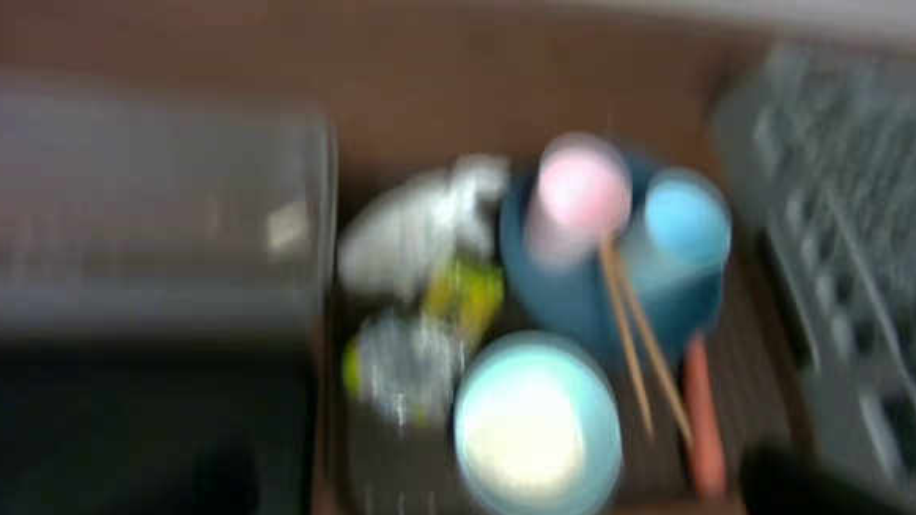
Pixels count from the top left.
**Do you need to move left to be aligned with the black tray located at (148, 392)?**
Yes.

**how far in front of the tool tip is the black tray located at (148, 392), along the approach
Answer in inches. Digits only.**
8.2

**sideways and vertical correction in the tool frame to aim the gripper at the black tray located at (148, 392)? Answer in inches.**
9.4 to the left and 5.8 down

